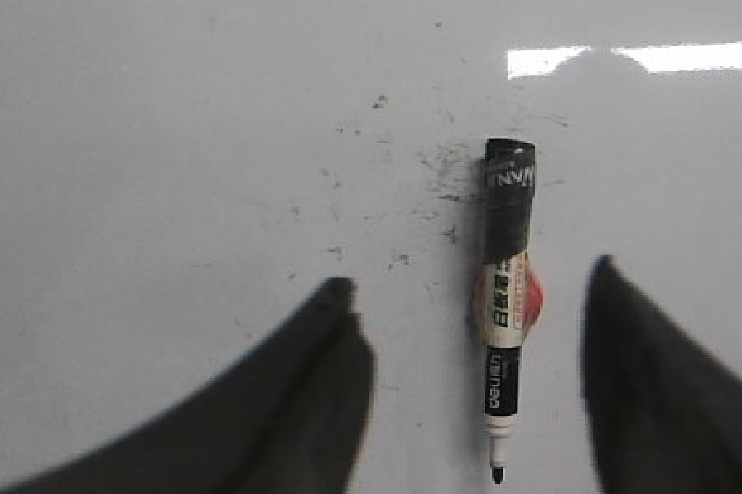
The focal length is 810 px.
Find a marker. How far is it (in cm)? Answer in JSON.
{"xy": [509, 294], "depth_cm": 33.0}
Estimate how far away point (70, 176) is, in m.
0.35
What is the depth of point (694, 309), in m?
0.36
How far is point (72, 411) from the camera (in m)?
0.36
